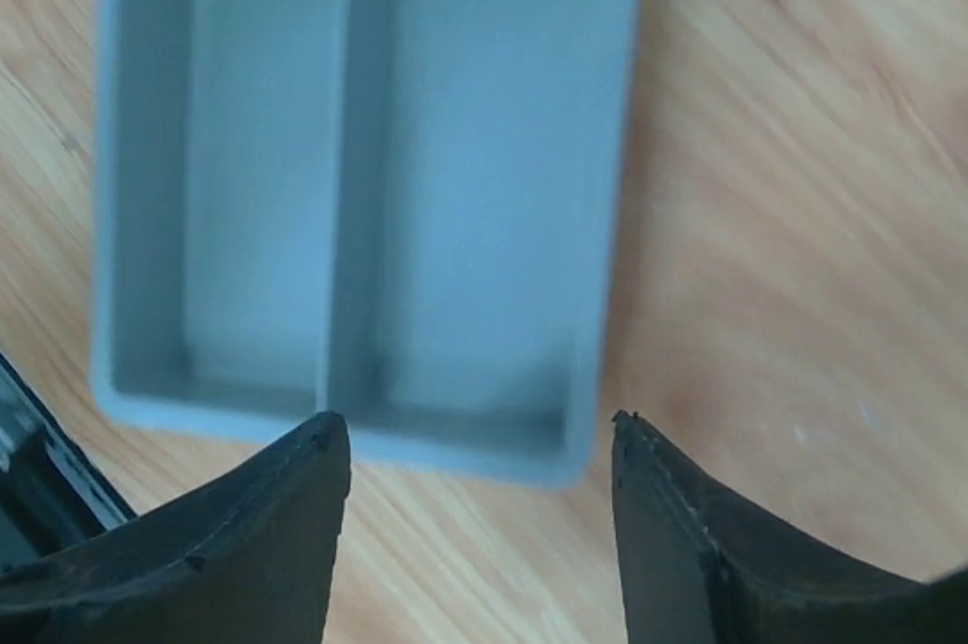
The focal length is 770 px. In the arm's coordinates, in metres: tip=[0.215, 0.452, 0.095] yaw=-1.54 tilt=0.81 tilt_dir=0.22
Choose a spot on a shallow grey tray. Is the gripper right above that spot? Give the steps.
Shallow grey tray: at (365, 73)
Where the gripper would land: (535, 379)
Gap right in the picture ≈ -0.046 m
Gap up in the picture ≈ 0.087 m
Picture right, in the arm's axes = (cos(yaw), sin(yaw)) = (cos(-1.54), sin(-1.54)) = (0.031, -1.000)
Picture up, in the arm's axes = (-sin(yaw), cos(yaw)) = (1.000, 0.031)
Move = gap right × picture right + gap up × picture up = -0.046 × (0.031, -1.000) + 0.087 × (1.000, 0.031) = (0.086, 0.049) m
New position = tip + move = (0.215, 0.452) + (0.086, 0.049) = (0.301, 0.501) m
Length of the move = √(0.086² + 0.049²) = 0.099 m
Lined up (within 0.02 m)? 0.099 ≥ 0.02, so no
